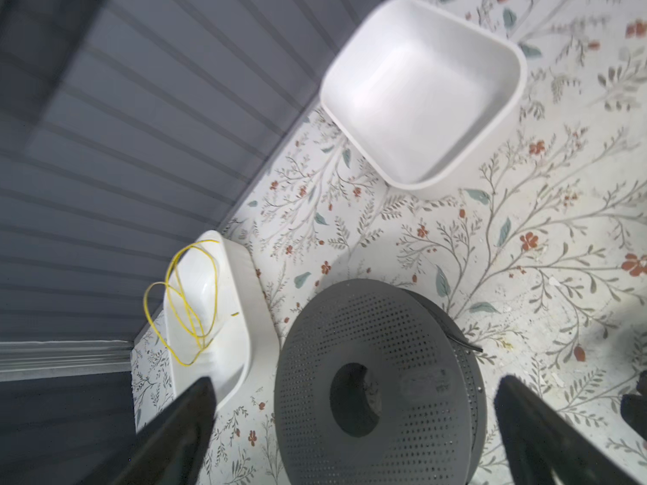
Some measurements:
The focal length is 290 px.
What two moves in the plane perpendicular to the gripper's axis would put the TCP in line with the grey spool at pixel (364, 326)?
right: 1.2 cm / down: 11.2 cm
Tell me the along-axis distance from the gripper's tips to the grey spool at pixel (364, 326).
14.3 cm
